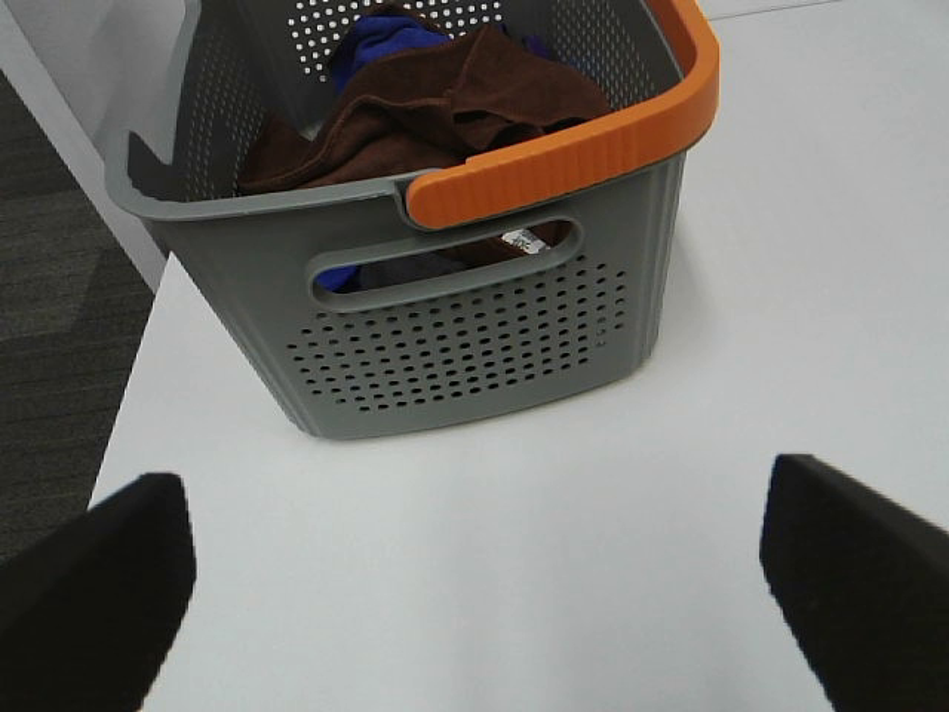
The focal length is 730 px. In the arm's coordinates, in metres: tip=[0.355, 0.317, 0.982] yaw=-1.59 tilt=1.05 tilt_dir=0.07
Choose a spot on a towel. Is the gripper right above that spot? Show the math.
Towel: at (445, 111)
Spot straight below the gripper: below the picture
Error right in the picture ~ -0.034 m
Error up in the picture ~ 0.327 m
Picture right, in the arm's axes = (cos(yaw), sin(yaw)) = (cos(-1.59), sin(-1.59)) = (-0.019, -1.000)
Picture up, in the arm's axes = (-sin(yaw), cos(yaw)) = (1.000, -0.019)
Move = error right * picture right + error up * picture up = -0.034 * (-0.019, -1.000) + 0.327 * (1.000, -0.019) = (0.328, 0.028) m
New position = tip + move = (0.355, 0.317) + (0.328, 0.028) = (0.683, 0.345) m
Length of the move = sqrt(0.328**2 + 0.028**2) = 0.329 m
Lined up (within 0.02 m)? 0.329 >= 0.02, so no
